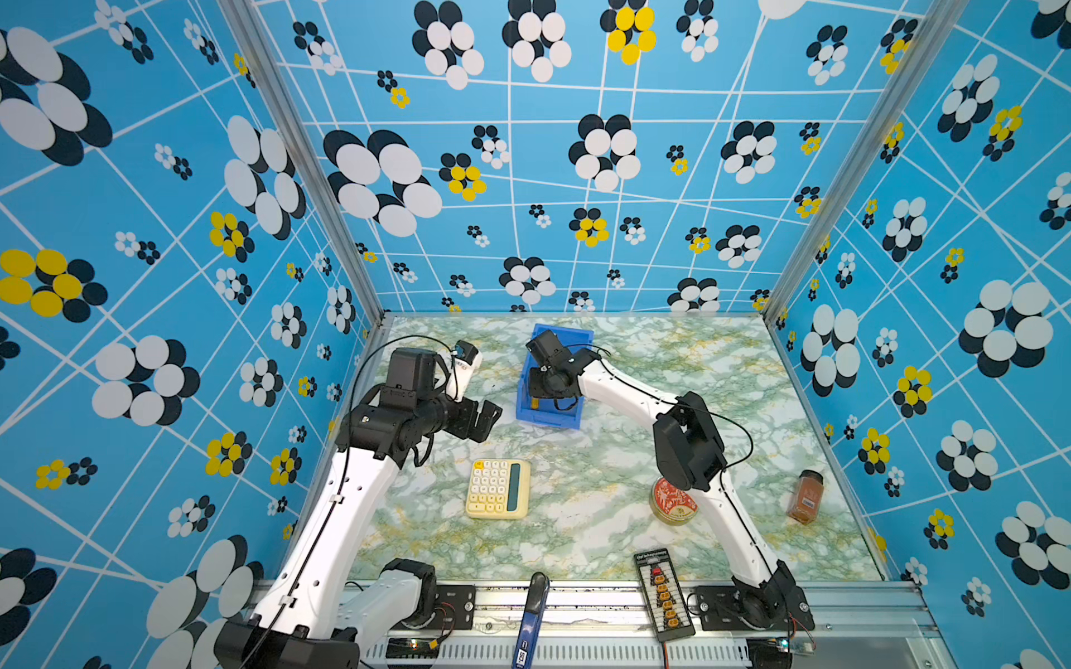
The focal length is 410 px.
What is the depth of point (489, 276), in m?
1.168
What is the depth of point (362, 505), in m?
0.446
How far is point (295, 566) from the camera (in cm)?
40.4
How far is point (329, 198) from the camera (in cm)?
95.6
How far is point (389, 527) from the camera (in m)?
0.851
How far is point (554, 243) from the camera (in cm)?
108.4
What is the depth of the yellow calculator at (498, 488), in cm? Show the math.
Edge pixels: (467, 488), (530, 488)
Physical span ≈ 13.4 cm
Apparent span = 530 - 467 = 63 px
Depth = focal length * physical span / apparent span = 410 * 13.4 / 63 = 87.2 cm
